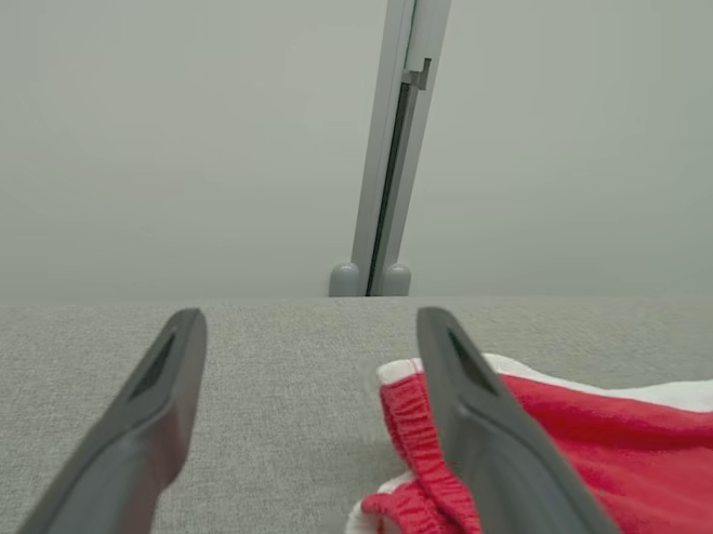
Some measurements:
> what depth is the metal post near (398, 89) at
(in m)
~0.648 m
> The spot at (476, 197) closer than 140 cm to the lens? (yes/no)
yes
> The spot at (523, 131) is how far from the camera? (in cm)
~69.6 cm
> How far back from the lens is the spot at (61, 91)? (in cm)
~54.8 cm
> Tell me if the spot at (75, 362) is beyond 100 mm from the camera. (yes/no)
yes
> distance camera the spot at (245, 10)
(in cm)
~55.8 cm
